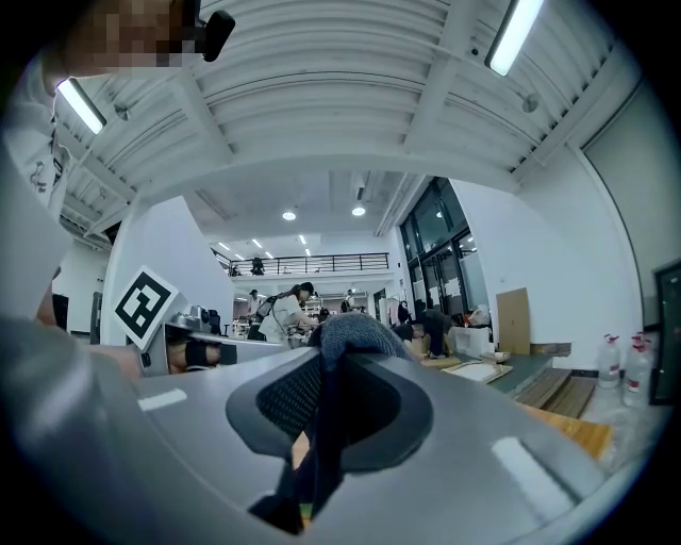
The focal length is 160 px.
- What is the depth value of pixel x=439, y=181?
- approx. 13.1 ft
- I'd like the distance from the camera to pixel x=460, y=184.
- approx. 9.3 ft
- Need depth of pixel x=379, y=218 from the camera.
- approx. 23.4 ft
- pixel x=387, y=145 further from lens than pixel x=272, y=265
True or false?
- false
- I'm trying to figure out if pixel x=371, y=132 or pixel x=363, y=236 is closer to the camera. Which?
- pixel x=371, y=132
